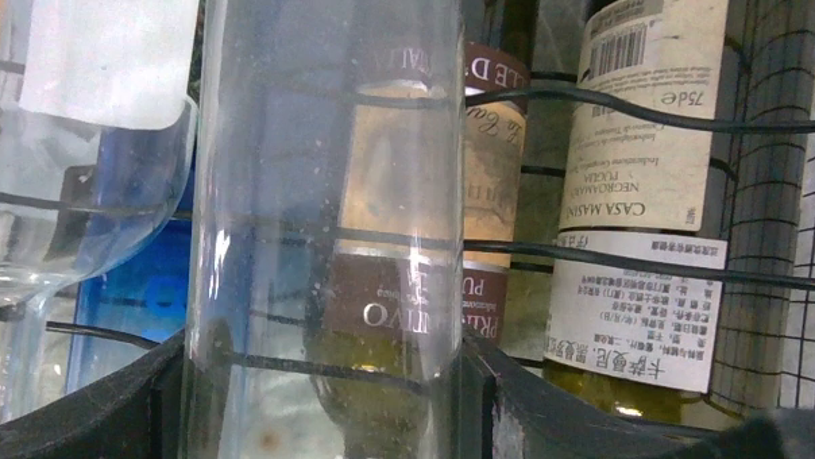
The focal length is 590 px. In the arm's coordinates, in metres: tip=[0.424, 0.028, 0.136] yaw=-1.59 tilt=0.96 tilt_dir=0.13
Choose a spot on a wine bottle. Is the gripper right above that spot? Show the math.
Wine bottle: pixel (702, 49)
Where the gripper would land: (334, 335)
Gap right in the image ≈ 0.104 m
Gap up in the image ≈ 0.085 m
Image right, in the arm's axes = (cos(yaw), sin(yaw)) = (cos(-1.59), sin(-1.59)) = (-0.019, -1.000)
Image up, in the arm's axes = (-sin(yaw), cos(yaw)) = (1.000, -0.019)
Move = gap right · image right + gap up · image up = 0.104 · (-0.019, -1.000) + 0.085 · (1.000, -0.019) = (0.083, -0.106) m
Target = tip + move = (0.424, 0.028) + (0.083, -0.106) = (0.507, -0.078) m
Distance to move = √(0.083² + (-0.106)²) = 0.135 m
Lined up (within 0.02 m)? 0.135 ≥ 0.02, so no
